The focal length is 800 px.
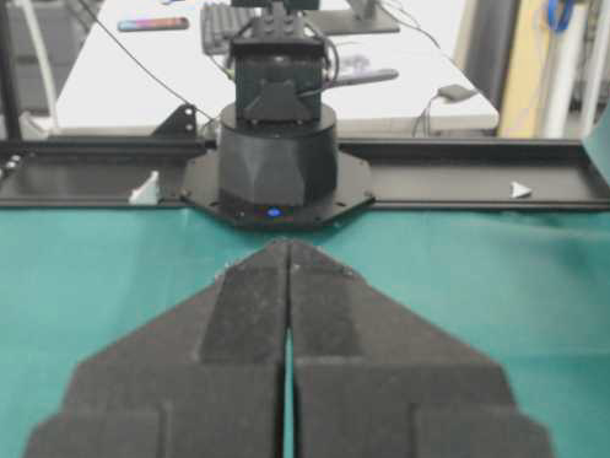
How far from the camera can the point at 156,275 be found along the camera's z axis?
704 mm

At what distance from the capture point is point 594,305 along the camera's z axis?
2.255 ft

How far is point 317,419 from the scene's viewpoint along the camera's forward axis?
0.309 feet

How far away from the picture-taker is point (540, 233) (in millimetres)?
794

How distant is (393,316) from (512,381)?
51.5 centimetres

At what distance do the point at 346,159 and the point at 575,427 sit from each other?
1.397 ft

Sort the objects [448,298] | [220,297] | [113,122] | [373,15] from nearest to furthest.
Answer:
[220,297] < [448,298] < [113,122] < [373,15]

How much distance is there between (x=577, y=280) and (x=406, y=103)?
19.54 inches

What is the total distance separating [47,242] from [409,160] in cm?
42.4

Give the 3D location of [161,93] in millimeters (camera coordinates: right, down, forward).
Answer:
(-208, -196, 1153)

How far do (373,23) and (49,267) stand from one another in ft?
3.143

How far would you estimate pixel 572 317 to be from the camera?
0.670 meters

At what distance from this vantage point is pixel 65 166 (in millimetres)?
899

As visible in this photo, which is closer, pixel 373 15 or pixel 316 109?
pixel 316 109

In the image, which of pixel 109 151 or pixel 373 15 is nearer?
pixel 109 151

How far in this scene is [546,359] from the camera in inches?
24.41

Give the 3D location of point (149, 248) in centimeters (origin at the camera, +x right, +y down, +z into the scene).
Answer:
(-14.6, 1.8, 74.3)

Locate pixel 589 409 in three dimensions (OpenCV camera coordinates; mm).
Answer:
(203, 129, 572)

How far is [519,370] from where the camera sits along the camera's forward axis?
607 mm

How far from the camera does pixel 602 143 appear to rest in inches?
32.86

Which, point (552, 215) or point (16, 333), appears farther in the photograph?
point (552, 215)

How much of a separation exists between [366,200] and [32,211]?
1.106ft

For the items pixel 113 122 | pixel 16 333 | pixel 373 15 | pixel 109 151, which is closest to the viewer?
pixel 16 333
